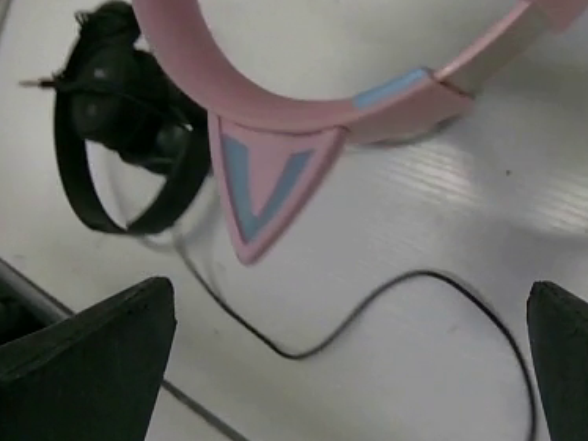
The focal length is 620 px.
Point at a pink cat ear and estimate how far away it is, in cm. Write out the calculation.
Location: (269, 174)
Edges: (263, 254), (276, 134)
Size in pixels = √((276 - 263)² + (254 - 134)²) = 121 px
Actual size ≈ 3.5 cm
Depth = focal length · actual size / size in pixels = 620 · 3.5 / 121 = 17.9 cm
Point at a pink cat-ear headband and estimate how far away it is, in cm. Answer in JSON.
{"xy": [275, 142], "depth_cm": 18.0}
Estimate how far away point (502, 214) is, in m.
0.30
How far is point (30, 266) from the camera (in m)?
0.51
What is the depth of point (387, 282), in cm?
32.4
